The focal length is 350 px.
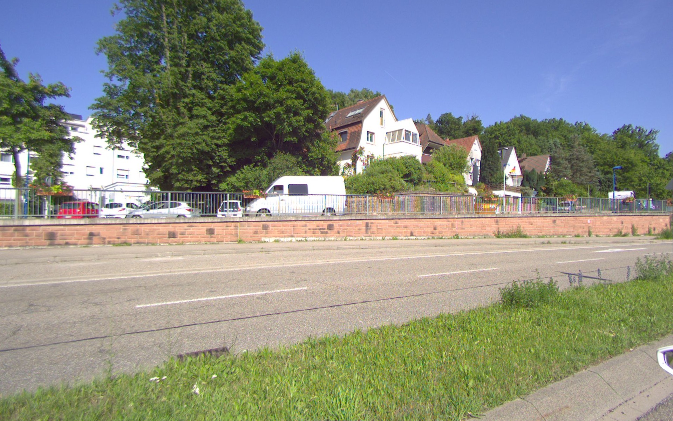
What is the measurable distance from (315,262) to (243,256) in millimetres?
2419

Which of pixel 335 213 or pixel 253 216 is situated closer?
pixel 253 216

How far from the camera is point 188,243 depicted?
1286 centimetres

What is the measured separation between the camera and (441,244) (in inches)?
595

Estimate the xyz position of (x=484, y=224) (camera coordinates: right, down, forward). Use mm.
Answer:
(8615, 648, 20442)

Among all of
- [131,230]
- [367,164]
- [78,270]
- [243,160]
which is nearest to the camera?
[78,270]

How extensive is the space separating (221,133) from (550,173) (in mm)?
67947

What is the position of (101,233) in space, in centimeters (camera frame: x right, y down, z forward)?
(-868, 72, 1261)

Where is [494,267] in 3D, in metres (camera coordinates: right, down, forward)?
(4.28, 1.42, 9.49)

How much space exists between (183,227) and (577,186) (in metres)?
83.0

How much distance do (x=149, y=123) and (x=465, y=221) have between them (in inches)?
1027

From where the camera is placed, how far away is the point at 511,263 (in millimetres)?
10224

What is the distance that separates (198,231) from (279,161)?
10.2m

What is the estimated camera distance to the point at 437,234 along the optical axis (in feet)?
63.0

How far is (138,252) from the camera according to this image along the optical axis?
10.8 meters

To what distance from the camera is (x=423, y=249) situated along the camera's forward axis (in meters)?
13.2

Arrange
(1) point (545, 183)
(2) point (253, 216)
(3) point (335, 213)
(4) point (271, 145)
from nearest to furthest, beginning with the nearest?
1. (2) point (253, 216)
2. (3) point (335, 213)
3. (4) point (271, 145)
4. (1) point (545, 183)

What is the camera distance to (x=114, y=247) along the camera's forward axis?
11318 mm

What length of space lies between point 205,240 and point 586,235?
21.7 meters

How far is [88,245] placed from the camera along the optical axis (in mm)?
11686

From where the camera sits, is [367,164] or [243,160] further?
[243,160]

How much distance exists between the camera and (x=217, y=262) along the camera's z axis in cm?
927
